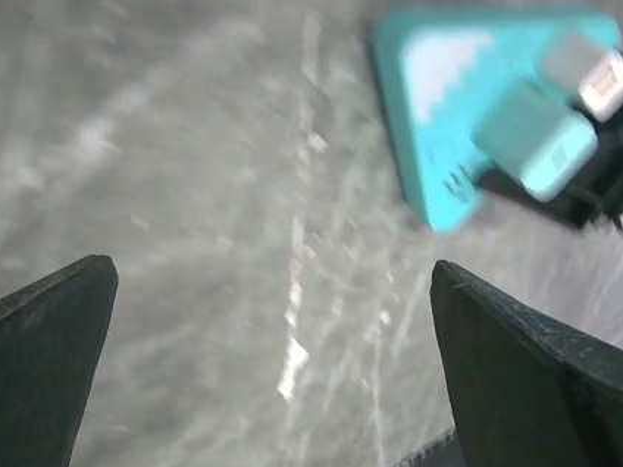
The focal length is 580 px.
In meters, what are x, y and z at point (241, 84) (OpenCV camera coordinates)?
(-0.032, -0.068, 0.259)

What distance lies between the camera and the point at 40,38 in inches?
7.68

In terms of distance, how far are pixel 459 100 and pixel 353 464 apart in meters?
0.260

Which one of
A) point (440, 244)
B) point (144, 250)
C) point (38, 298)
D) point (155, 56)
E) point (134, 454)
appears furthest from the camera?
point (440, 244)

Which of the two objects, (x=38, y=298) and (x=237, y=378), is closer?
(x=38, y=298)

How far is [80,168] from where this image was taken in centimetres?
21.8

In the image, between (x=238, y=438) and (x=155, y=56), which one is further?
(x=238, y=438)

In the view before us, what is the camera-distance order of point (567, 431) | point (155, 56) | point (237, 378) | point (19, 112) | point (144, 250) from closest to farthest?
point (567, 431) < point (19, 112) < point (155, 56) < point (144, 250) < point (237, 378)

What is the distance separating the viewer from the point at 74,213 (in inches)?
8.69

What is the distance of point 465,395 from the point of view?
0.122 meters

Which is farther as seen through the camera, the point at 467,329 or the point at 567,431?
the point at 467,329

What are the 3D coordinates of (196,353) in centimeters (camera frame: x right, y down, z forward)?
(-5.7, 5.8, 28.3)

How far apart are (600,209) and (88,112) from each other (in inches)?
11.56

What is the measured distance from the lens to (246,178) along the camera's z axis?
0.276 metres

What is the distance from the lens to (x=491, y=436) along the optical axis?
10.7 cm

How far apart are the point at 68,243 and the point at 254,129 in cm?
9.9

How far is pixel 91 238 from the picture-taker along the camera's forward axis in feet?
0.752

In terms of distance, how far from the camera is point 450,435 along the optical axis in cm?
50.3

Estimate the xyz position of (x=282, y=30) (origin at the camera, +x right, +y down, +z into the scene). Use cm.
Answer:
(-1.4, -9.6, 26.7)

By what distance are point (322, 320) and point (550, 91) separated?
6.98 inches

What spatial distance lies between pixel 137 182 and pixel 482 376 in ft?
0.559

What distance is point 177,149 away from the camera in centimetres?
24.5

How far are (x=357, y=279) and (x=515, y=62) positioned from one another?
0.153 m
